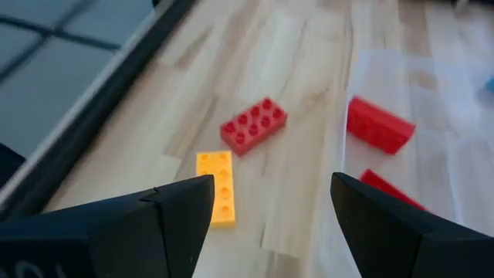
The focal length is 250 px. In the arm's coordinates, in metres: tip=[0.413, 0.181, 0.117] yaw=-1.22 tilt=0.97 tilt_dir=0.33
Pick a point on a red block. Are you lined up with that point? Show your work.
Red block: at (253, 126)
Spot straight below the gripper: (258, 247)
Gap right in the image ≈ -0.004 m
Gap up in the image ≈ 0.109 m
Image right, in the arm's axes = (cos(yaw), sin(yaw)) = (cos(-1.22), sin(-1.22)) = (0.344, -0.939)
Image up, in the arm's axes = (-sin(yaw), cos(yaw)) = (0.939, 0.344)
Move = gap right * image right + gap up * image up = -0.004 * (0.344, -0.939) + 0.109 * (0.939, 0.344) = (0.101, 0.041) m
New position = tip + move = (0.413, 0.181) + (0.101, 0.041) = (0.514, 0.222) m
Distance to move = sqrt(0.101^2 + 0.041^2) = 0.109 m
Lined up (within 0.02 m)? 0.109 >= 0.02, so no
